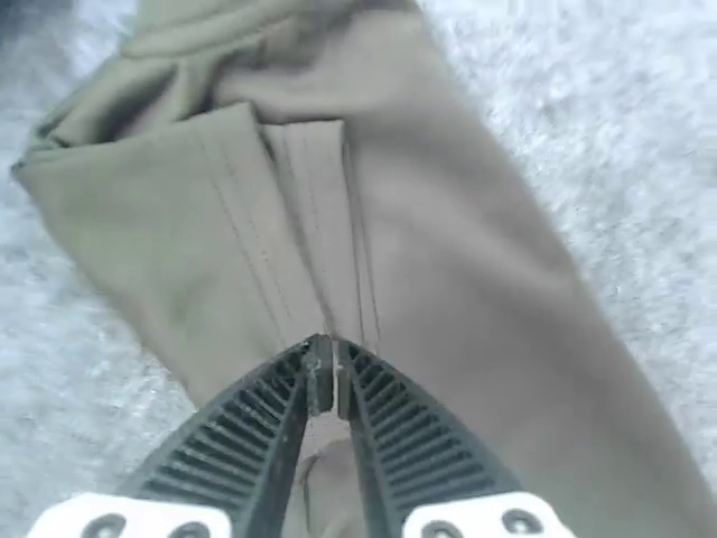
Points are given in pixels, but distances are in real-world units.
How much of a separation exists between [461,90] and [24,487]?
22.1 centimetres

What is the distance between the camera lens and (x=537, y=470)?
0.593 feet

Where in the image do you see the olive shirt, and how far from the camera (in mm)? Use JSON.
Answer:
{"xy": [471, 291], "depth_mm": 167}

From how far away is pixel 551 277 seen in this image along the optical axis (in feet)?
0.550

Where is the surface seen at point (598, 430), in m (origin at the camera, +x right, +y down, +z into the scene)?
(0.081, 0.057, 0.180)

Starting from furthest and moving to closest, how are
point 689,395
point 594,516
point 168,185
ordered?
point 689,395 → point 594,516 → point 168,185

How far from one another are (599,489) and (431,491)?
0.442ft

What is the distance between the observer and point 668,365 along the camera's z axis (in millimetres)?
202

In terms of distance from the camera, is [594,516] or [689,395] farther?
[689,395]

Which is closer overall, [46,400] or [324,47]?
[324,47]

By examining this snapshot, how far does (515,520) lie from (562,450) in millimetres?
122

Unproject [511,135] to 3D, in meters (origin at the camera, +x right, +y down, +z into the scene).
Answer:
(0.049, -0.047, 0.175)

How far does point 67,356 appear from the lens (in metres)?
0.184

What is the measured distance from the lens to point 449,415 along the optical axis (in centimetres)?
9.7

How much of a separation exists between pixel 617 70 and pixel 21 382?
238 mm

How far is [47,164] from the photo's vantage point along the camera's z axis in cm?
14.5

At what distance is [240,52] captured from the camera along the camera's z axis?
147 millimetres

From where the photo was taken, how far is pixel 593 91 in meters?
0.173
